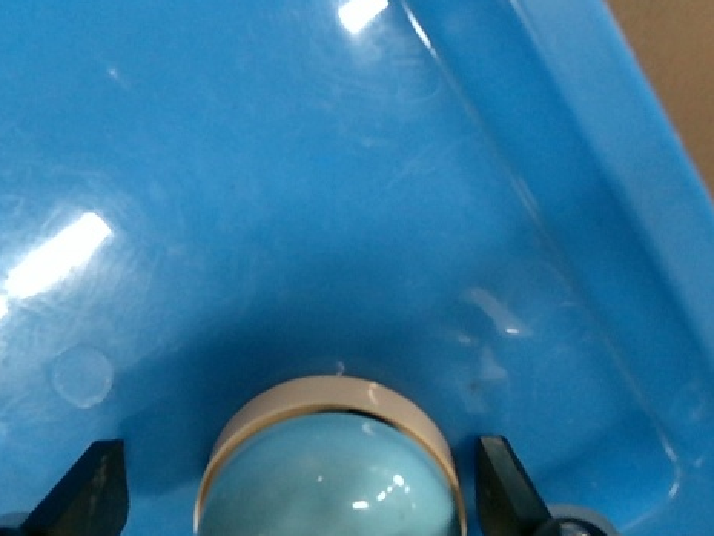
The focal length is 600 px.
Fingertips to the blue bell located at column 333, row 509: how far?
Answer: 0.045 metres.
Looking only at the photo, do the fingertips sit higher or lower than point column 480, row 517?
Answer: Higher.
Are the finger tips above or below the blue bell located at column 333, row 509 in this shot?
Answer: Above.
